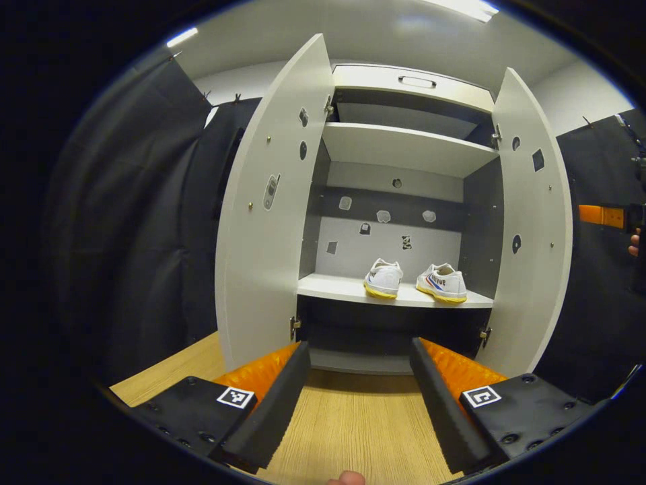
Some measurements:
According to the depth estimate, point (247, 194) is 0.219 meters from the camera.
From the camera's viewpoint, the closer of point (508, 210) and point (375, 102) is point (508, 210).
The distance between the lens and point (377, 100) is 0.483 meters.
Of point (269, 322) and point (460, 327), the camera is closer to point (269, 322).
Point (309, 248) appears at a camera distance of 0.622 meters.
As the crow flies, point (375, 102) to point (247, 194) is 0.540 meters.
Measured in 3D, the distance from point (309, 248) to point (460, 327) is 0.538 meters.
